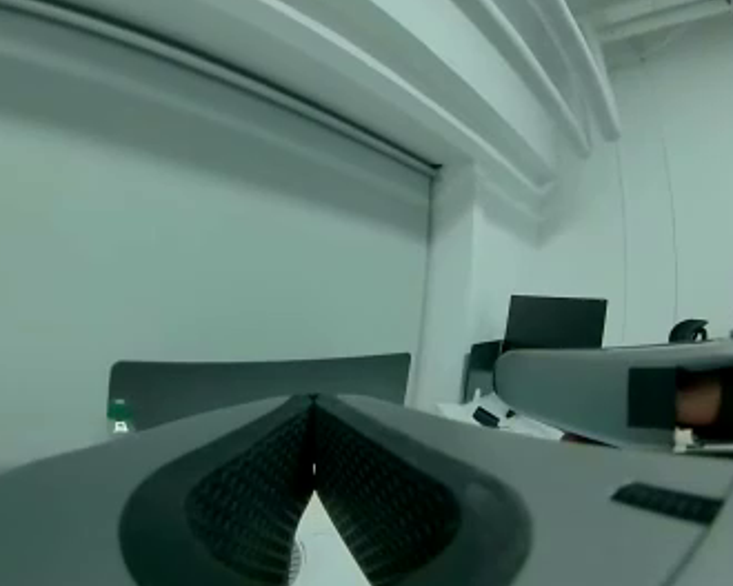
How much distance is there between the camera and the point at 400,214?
4.478 feet

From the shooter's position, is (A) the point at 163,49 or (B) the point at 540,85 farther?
(B) the point at 540,85

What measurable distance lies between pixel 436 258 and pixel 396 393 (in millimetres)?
692

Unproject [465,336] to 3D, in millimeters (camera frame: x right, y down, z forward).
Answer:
(398, 178, 1375)

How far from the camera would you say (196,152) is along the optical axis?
0.754m

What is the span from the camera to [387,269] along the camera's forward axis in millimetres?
1322

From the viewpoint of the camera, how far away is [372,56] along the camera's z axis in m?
0.944

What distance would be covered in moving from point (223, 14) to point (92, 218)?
0.586 m

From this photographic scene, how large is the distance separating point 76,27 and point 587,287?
2.598 metres

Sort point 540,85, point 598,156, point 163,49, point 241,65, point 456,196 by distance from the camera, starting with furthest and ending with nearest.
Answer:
point 598,156
point 456,196
point 540,85
point 241,65
point 163,49

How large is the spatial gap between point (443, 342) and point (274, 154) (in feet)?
3.281

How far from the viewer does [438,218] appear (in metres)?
1.490

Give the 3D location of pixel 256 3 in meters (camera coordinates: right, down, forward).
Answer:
(-0.254, -0.721, 0.615)

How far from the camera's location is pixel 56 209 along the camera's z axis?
53.1 cm

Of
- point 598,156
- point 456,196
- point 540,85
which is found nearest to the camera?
point 540,85

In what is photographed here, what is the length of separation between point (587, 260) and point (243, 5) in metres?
2.201

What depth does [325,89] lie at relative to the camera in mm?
920

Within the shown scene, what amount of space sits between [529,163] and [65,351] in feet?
7.337

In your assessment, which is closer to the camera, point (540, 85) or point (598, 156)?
point (540, 85)

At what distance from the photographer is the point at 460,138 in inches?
51.54

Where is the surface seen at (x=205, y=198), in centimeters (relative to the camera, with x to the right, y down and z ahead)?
(-42.0, -24.1, 78.6)

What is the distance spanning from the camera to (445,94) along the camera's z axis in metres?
1.225
